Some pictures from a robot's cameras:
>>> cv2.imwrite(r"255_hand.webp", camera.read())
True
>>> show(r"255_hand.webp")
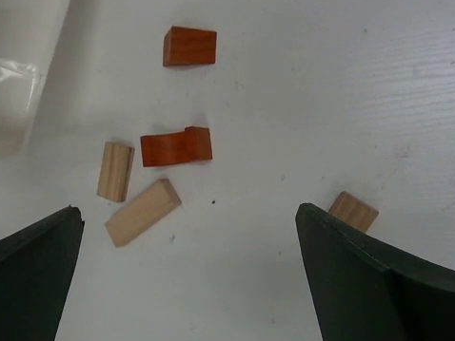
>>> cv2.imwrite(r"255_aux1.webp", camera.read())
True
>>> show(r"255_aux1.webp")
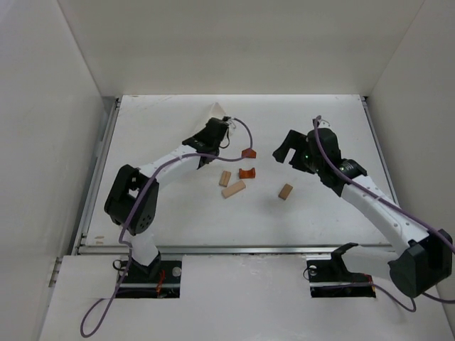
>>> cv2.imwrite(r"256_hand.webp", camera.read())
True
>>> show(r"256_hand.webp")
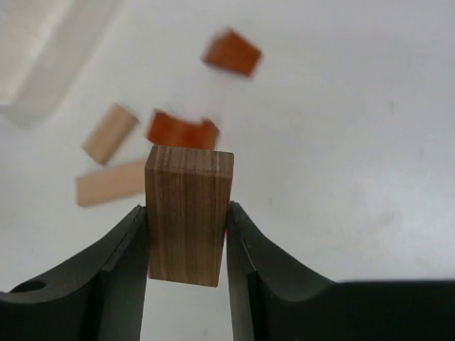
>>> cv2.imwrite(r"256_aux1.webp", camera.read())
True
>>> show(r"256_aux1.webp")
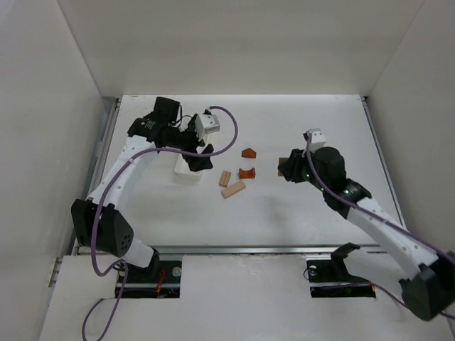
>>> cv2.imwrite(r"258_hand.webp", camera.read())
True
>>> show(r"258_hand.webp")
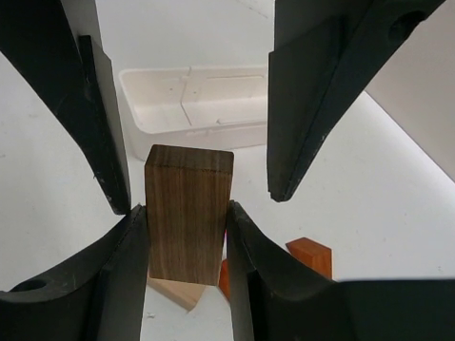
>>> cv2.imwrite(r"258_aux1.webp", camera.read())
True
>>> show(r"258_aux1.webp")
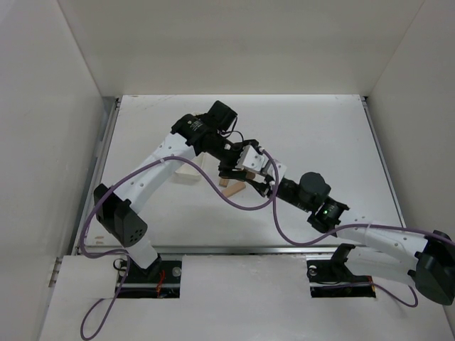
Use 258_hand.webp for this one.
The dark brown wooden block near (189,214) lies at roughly 14.0 cm from the camera.
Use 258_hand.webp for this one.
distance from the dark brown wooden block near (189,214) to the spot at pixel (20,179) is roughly 29.6 cm
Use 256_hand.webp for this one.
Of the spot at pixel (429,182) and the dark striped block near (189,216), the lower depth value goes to the dark striped block near (189,216).
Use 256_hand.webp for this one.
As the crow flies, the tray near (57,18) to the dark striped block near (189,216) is 33.3 cm.
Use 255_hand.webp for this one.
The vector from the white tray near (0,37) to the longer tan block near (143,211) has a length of 22.8 cm.
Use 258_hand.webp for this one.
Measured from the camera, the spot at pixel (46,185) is 37.0 cm away.
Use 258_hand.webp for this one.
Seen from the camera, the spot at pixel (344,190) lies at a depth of 51.0 cm.
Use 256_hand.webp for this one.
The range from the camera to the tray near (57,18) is 37.4 cm.
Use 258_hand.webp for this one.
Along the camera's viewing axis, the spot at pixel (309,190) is 48.9 cm out.
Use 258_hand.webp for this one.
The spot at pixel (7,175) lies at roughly 36.2 cm from the camera.
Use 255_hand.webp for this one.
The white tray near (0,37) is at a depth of 35.9 cm.
